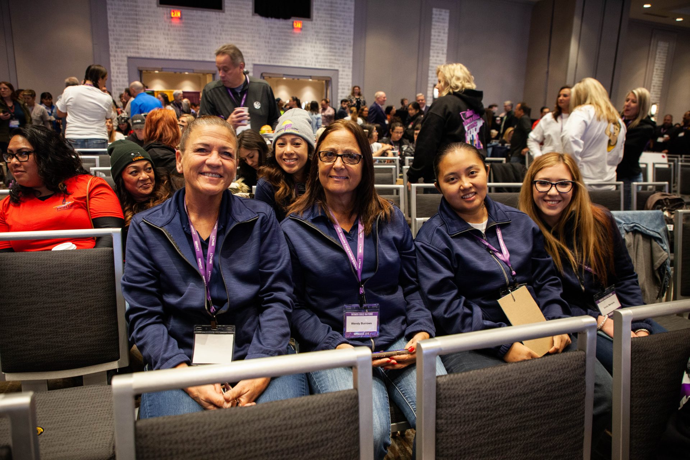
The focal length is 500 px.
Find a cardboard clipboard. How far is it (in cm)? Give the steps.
Position in the image: (526, 316)
Edges: (512, 292), (546, 352)
Size in pixels = sqrt((546 - 512)^2 + (352 - 292)^2) = 69 px
Physical size: about 21.1 cm
Distance from the camera = focal length * physical size / size in pixels = 500 * 21.1 / 69 = 152.9 cm
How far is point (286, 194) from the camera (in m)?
1.949
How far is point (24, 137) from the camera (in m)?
1.831
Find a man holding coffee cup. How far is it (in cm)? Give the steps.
Position in the image: (239, 93)
Edges: (215, 51), (273, 127)
Size in pixels = sqrt((273 - 215)^2 + (127 - 51)^2) = 96 px
Physical size: about 55.2 cm
Distance from the camera = focal length * physical size / size in pixels = 500 * 55.2 / 96 = 287.5 cm
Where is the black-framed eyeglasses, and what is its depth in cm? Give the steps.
Position in the image: (342, 156)
Edges: (319, 155), (361, 159)
Size in pixels = sqrt((361 - 319)^2 + (159 - 155)^2) = 42 px
Physical size: about 13.4 cm
Distance from the camera = focal length * physical size / size in pixels = 500 * 13.4 / 42 = 159.5 cm
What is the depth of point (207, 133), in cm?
143.2
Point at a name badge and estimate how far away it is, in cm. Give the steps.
Position in the image: (213, 345)
Edges: (192, 356), (234, 333)
Size in pixels = sqrt((234 - 192)^2 + (356 - 333)^2) = 48 px
Physical size: about 12.9 cm
Distance from the camera = focal length * physical size / size in pixels = 500 * 12.9 / 48 = 134.4 cm
